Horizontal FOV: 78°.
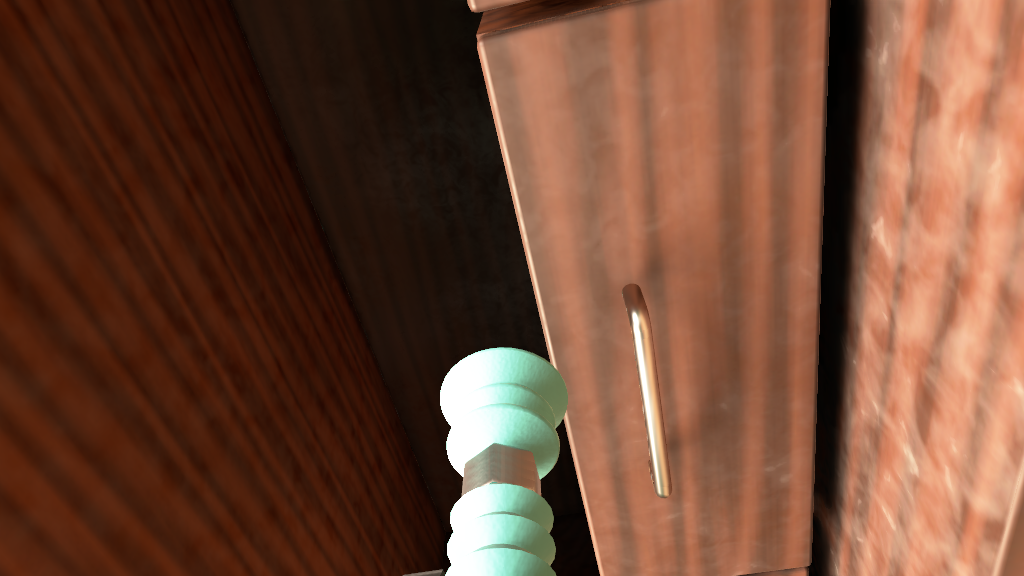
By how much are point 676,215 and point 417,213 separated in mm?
841

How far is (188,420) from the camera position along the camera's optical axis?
77.0 cm

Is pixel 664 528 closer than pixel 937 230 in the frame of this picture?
No

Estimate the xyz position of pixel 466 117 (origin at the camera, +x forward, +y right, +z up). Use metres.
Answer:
(1.171, -0.085, 0.318)

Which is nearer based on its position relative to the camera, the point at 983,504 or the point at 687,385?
the point at 983,504

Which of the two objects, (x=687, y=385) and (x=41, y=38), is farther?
(x=41, y=38)

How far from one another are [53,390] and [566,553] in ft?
4.301

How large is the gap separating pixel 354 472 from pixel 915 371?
101.2 cm

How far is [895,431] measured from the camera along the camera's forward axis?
0.537 metres

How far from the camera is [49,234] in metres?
0.617

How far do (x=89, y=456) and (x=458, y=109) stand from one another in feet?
2.635

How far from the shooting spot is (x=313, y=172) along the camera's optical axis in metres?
1.226

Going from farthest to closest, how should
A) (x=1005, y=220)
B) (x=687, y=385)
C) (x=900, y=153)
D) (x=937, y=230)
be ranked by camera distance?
(x=687, y=385), (x=900, y=153), (x=937, y=230), (x=1005, y=220)

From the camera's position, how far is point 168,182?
0.819 meters

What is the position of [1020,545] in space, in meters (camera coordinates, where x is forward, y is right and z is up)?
(0.412, 0.333, -0.169)

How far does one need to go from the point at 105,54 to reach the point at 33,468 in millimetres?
479

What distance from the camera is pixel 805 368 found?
1.882 feet

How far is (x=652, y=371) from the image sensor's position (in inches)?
19.75

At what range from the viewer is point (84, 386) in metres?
0.625

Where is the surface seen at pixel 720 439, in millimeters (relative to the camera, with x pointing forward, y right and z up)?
(618, 205, -149)

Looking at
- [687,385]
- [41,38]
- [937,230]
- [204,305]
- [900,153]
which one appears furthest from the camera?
[204,305]

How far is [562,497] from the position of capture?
1683mm

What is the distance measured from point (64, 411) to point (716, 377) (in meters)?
0.614
